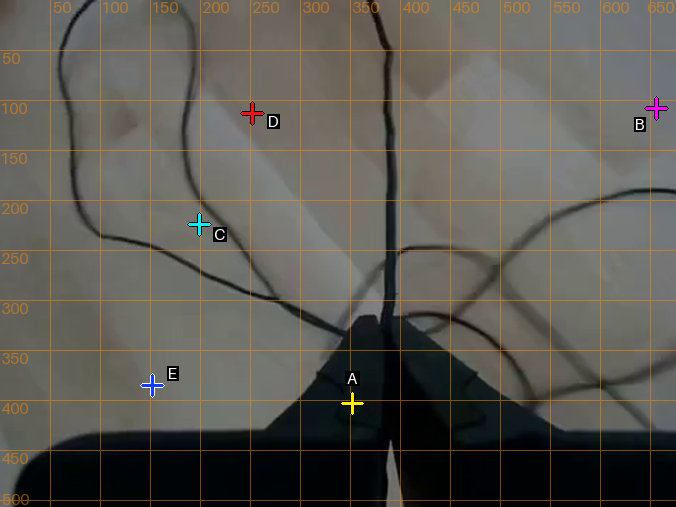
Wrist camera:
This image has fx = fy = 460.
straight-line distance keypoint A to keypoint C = 210 mm.
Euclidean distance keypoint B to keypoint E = 295 mm.
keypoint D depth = 261 mm.
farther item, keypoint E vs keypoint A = Keypoint E.
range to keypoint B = 222 mm.
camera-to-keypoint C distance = 255 mm.
